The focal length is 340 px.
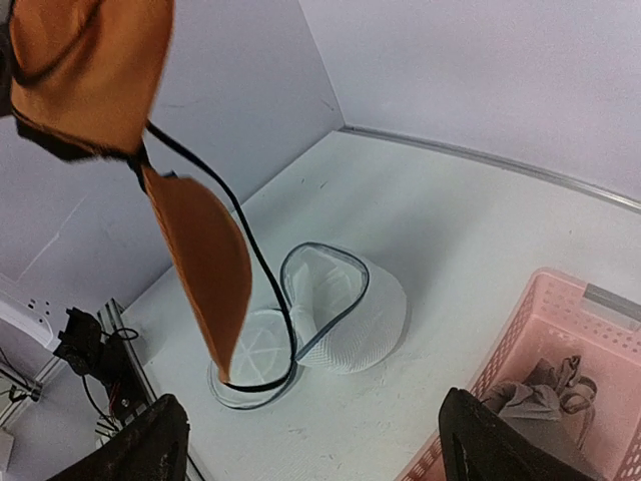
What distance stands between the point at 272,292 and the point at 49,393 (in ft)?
1.93

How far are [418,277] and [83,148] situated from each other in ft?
1.45

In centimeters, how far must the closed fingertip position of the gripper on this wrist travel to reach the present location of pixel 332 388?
34.3

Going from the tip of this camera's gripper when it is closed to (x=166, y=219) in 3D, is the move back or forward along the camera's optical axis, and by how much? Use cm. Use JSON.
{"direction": "forward", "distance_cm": 4.8}

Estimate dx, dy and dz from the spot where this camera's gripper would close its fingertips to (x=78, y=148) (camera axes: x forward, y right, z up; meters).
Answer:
(0.035, -0.109, 0.094)

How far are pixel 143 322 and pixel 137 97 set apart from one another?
0.62 m

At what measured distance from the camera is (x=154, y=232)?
2.294 feet

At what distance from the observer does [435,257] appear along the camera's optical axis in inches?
19.33

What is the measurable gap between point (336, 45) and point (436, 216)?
494 mm

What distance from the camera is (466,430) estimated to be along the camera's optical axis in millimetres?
78

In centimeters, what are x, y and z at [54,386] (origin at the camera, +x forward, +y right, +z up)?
(57.4, -58.3, -32.5)

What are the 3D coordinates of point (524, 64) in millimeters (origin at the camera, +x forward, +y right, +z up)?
(447, 351, 295)

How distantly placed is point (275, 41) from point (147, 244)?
1.812ft

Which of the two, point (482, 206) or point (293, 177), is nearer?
point (482, 206)

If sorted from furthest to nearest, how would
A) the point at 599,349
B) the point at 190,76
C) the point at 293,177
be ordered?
the point at 293,177
the point at 190,76
the point at 599,349

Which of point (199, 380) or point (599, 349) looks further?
point (199, 380)

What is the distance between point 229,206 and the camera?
0.79 meters

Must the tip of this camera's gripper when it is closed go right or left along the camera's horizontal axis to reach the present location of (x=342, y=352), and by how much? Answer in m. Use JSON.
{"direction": "right", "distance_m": 0.029}

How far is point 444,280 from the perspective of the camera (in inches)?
18.09

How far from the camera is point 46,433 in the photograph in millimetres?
482

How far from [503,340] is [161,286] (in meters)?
0.65

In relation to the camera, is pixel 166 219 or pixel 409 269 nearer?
pixel 166 219

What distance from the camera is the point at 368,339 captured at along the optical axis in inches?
14.38

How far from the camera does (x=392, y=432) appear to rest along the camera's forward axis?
1.123 ft

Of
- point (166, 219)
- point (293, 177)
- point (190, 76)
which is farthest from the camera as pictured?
point (293, 177)

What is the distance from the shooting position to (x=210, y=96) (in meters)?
0.67

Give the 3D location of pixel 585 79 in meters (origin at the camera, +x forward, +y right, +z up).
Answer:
(0.377, 0.422, 0.252)
